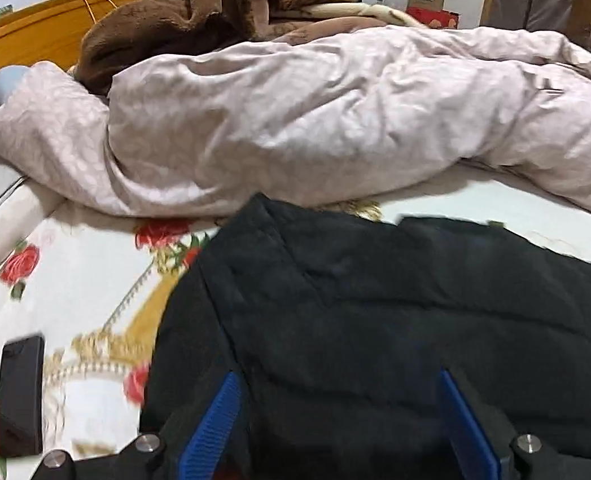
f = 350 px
[INFO] which farther point column 577, row 209 vs point column 411, row 241: Point column 577, row 209
[INFO] point column 427, row 280 camera range: 0.25 meters
[INFO] range to point column 406, row 184: 0.54 meters
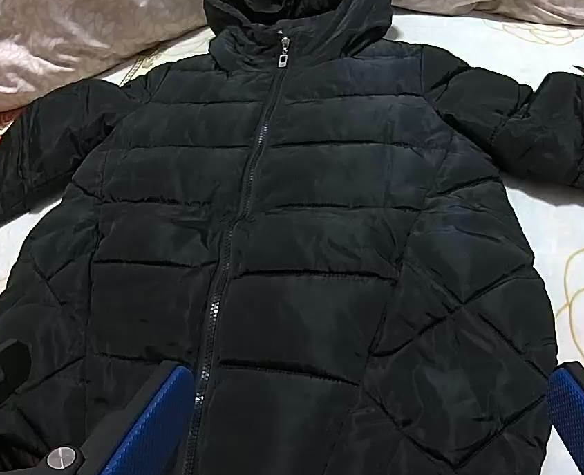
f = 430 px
[INFO] point column 331, row 154 camera range: 0.40 meters
[INFO] range to point column 255, row 413: 0.27 meters
